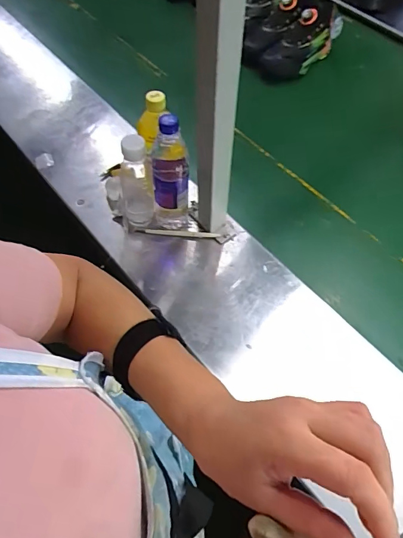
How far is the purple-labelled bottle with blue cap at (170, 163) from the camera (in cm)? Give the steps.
Edge pixels: (165, 113), (175, 229)
Real span ~ 20.1 cm
Span in the image = sqrt((175 - 165)**2 + (229 - 113)**2) = 116 px
Focal length ~ 400 px
Distance = focal length * real span / span in the image = 400 * 20.1 / 116 = 69.3 cm
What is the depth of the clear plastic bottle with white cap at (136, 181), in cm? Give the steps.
Edge pixels: (131, 134), (140, 228)
Real span ~ 16.7 cm
Span in the image = sqrt((140 - 131)**2 + (228 - 134)**2) = 94 px
Distance = focal length * real span / span in the image = 400 * 16.7 / 94 = 71.1 cm
